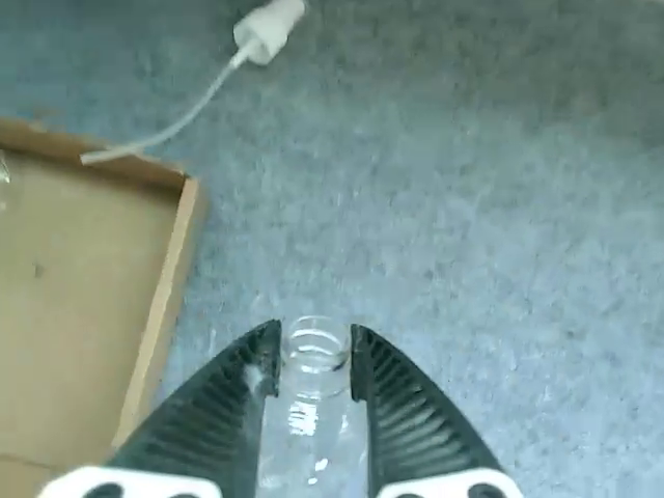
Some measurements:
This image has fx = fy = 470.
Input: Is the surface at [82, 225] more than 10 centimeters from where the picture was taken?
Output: yes
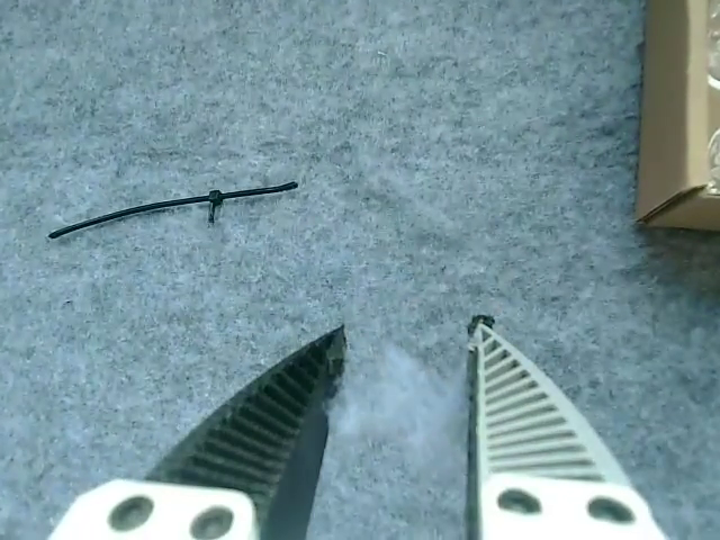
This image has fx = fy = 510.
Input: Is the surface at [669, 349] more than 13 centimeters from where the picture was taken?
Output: yes
